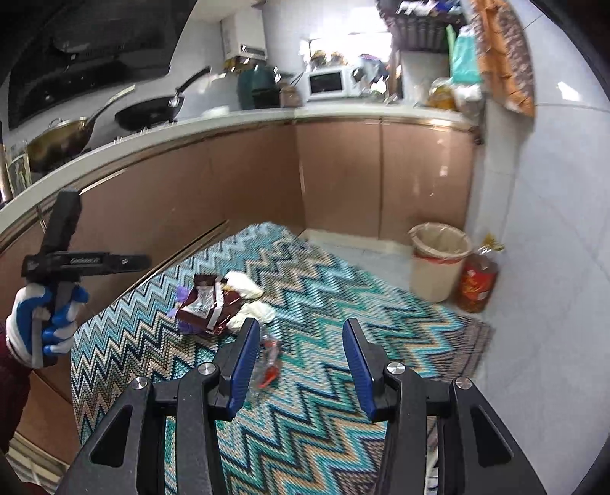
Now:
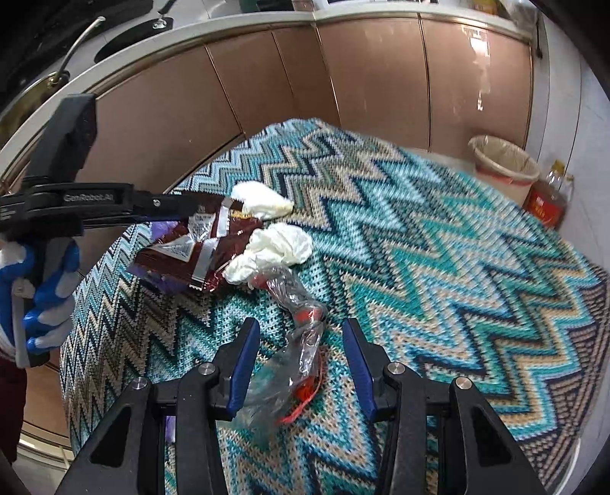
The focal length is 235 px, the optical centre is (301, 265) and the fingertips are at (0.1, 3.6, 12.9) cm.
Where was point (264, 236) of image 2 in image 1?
[249, 307]
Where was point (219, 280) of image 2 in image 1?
[222, 328]
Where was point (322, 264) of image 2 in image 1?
[279, 324]
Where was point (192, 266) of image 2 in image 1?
[207, 321]
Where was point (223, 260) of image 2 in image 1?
[223, 318]
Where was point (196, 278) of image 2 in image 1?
[209, 327]
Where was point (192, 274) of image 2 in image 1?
[207, 325]
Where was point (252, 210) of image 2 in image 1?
[238, 290]
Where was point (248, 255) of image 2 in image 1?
[241, 315]
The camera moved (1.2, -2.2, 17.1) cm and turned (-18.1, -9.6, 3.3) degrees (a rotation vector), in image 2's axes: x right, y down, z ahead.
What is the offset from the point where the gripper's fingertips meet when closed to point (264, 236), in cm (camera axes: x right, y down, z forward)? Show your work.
Match in image 1: (249, 307)
Lens distortion: small
Without the rotation = (249, 307) rotated by (18.1, 9.6, -3.3) degrees = (290, 234)
Shift in x = 290 - 264 = 26 px
Pixels from centre = 290 - 301 = -11 px
Depth = (focal length * move right - pixels from centre * move ahead) / shift = (235 * 1.2 - (-11) * 17.1) / 26 = (282 - (-188.1)) / 26 = 470.1 / 26 = 18.1 cm
Right of the camera = (x - centre x) * depth / focal length = (264 - 301) * 18.1 / 235 = -2.8 cm
Down from the camera = (y - centre y) * depth / focal length = (236 - 265) * 18.1 / 235 = -2.2 cm
From the fingertips = (right, down, depth) - fingertips = (-2.8, -2.2, 18.1) - (0.1, 3.6, 12.9) = (-2.9, -5.8, 5.2) cm
If I closed now, would that point be between the fingertips? no
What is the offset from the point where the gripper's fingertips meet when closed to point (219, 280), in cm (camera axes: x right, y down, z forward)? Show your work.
Match in image 1: (222, 328)
Lens distortion: small
Without the rotation = (222, 328) rotated by (18.1, 9.6, -3.3) degrees = (267, 254)
Shift in x = 267 - 219 = 48 px
Pixels from centre = 267 - 301 = -34 px
Depth = (focal length * move right - pixels from centre * move ahead) / shift = (235 * 1.2 - (-34) * 17.1) / 48 = (282 - (-581.4)) / 48 = 863.4 / 48 = 18.0 cm
Right of the camera: about -6.6 cm
Down from the camera: about 1.2 cm
From the fingertips = (right, down, depth) - fingertips = (-6.6, 1.2, 18.0) - (0.1, 3.6, 12.9) = (-6.7, -2.4, 5.1) cm
If I closed now, would that point be between the fingertips? no
